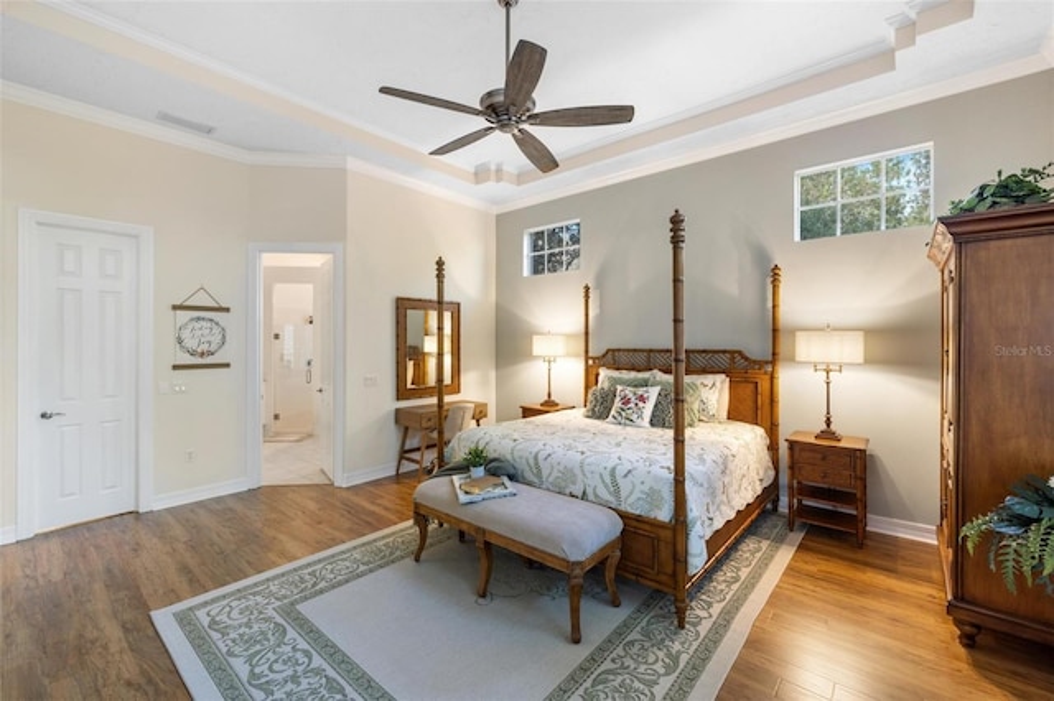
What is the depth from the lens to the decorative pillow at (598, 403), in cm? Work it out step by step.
Edges: (600, 386), (600, 420)
Actual size across the view ≈ 31.3 cm
Size in the image = 420 − 386 = 34 px
Focal length ≈ 450 px
Depth = focal length × actual size / size in the image = 450 × 31.3 / 34 = 414.3 cm
